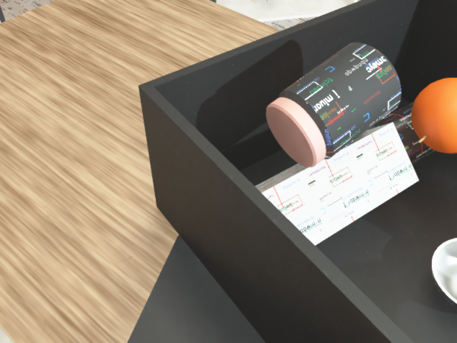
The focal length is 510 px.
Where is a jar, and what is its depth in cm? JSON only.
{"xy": [334, 103], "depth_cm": 45.2}
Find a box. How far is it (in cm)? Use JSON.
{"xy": [342, 184], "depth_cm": 50.2}
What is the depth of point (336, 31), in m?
0.577
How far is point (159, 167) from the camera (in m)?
0.518
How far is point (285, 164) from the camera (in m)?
0.634
